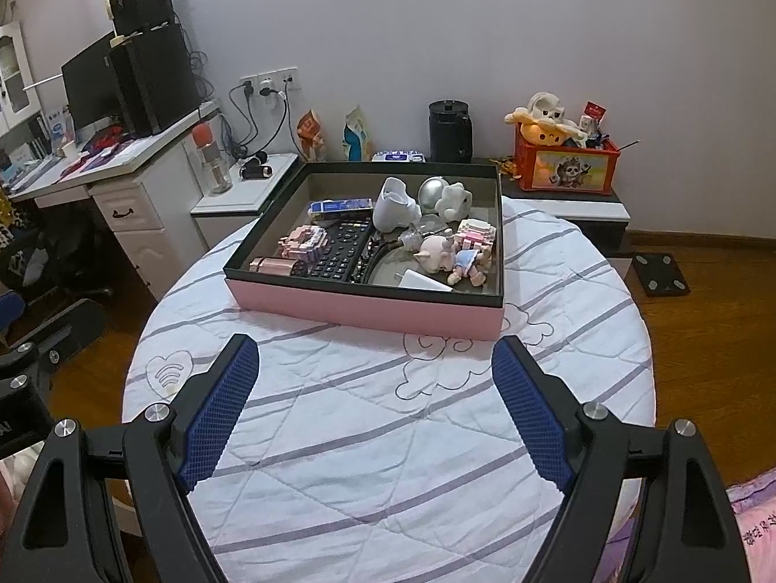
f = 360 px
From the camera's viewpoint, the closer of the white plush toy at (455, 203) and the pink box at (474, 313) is the pink box.
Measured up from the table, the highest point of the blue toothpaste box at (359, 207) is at 1.5 inches.
